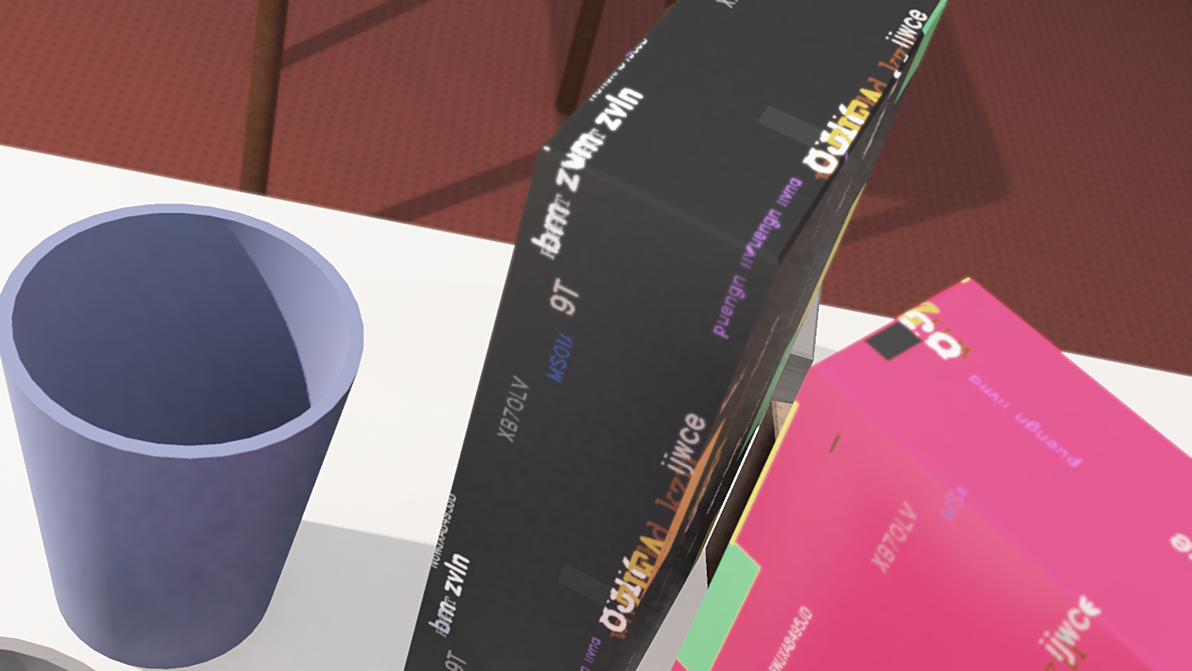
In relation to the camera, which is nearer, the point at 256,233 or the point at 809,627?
the point at 809,627

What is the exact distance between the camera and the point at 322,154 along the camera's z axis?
1.927 m

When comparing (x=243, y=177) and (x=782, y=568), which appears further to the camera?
(x=243, y=177)

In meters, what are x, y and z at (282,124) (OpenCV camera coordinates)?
(-0.379, -0.254, 1.950)

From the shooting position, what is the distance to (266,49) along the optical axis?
1.541 meters

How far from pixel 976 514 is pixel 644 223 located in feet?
0.215

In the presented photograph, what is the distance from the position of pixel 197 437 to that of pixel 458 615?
0.321ft

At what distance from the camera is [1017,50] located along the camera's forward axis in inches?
97.67

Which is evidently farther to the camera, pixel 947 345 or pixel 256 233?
pixel 256 233

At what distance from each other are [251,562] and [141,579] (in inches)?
0.88

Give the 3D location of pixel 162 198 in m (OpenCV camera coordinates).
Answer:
(-0.126, -0.040, 0.469)

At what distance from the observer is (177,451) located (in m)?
0.296

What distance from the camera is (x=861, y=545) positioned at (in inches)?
8.86

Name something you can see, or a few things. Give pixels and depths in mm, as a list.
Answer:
- cup (174, 372): 367 mm

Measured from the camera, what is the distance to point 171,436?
378 millimetres

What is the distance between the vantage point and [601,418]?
26.7 cm

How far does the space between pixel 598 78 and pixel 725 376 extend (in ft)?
6.407

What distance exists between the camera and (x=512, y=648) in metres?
0.313
